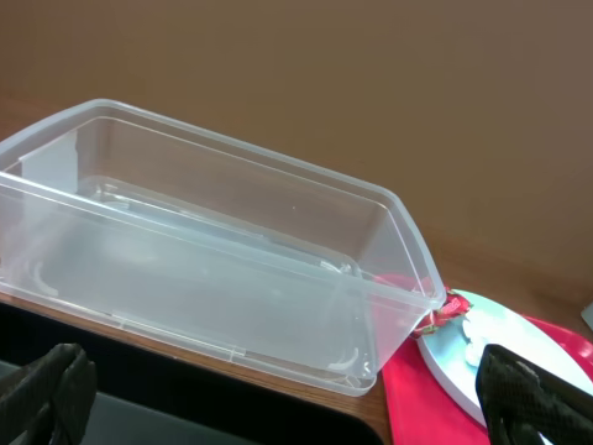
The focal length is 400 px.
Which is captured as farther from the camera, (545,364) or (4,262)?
(545,364)

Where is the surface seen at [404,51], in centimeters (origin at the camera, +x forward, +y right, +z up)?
(53.1, 14.2, 22.6)

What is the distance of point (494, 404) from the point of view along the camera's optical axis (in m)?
0.089

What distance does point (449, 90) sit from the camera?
1.813ft

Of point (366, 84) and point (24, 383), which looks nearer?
point (24, 383)

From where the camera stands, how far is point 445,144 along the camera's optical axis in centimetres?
58.8

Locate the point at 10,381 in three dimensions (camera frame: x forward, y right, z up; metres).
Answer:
(0.071, -0.052, -0.029)

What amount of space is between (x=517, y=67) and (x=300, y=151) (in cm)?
31.0

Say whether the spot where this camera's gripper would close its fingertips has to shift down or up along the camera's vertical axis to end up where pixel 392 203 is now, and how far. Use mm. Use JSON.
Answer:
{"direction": "up", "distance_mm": 53}

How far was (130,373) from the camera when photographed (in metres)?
0.237

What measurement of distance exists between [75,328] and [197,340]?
0.091m

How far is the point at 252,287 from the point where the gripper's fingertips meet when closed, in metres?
0.171

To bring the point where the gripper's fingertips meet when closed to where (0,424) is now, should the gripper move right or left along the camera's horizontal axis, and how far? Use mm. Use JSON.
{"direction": "left", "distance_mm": 46}

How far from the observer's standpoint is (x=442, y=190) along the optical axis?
2.043 ft

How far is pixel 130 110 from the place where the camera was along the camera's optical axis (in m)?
0.383

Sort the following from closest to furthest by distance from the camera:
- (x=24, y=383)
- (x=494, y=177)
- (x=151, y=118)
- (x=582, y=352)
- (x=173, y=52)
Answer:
(x=24, y=383)
(x=151, y=118)
(x=582, y=352)
(x=173, y=52)
(x=494, y=177)

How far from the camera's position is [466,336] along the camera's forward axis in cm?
41.5

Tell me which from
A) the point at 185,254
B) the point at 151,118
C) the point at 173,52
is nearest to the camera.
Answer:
the point at 185,254

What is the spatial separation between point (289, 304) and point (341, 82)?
381 mm

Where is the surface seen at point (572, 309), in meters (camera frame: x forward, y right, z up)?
(0.574, 0.392, -0.124)

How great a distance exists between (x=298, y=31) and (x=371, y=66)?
0.107 metres

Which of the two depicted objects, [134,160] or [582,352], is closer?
[134,160]

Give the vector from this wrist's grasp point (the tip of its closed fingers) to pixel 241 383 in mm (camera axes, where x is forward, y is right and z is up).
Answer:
(142, -29, -62)

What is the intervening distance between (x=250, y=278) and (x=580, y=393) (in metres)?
0.205

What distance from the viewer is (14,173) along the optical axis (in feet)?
0.848

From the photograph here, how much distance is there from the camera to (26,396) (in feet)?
0.232
